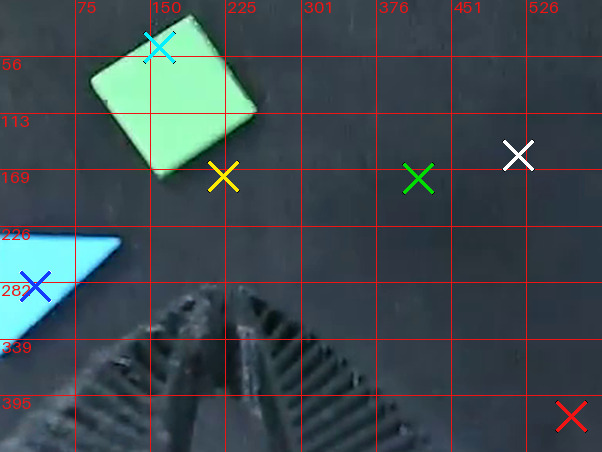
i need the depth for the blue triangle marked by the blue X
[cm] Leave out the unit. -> 19.9
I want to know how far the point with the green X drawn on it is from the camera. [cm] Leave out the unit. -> 22.8
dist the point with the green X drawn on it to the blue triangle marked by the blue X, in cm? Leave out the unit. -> 12.1
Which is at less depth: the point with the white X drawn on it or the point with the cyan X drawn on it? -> point with the cyan X drawn on it
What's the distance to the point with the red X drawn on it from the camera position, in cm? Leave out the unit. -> 23.3
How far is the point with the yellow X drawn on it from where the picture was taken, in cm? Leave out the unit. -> 21.5
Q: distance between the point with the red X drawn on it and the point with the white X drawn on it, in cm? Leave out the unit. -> 8.6
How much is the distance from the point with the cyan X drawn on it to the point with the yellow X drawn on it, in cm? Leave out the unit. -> 4.2
